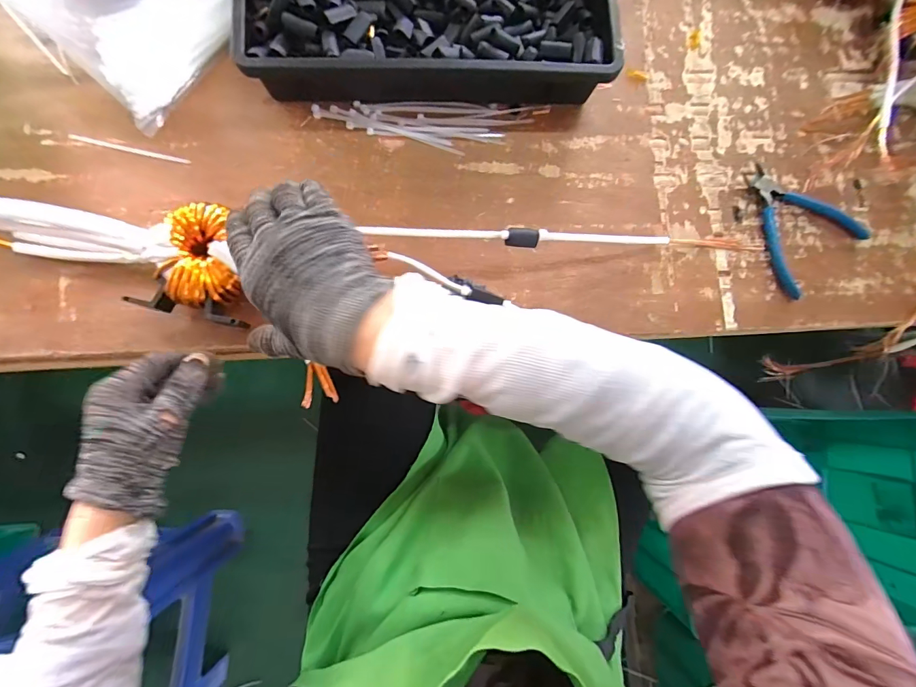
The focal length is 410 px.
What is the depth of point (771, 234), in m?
0.46
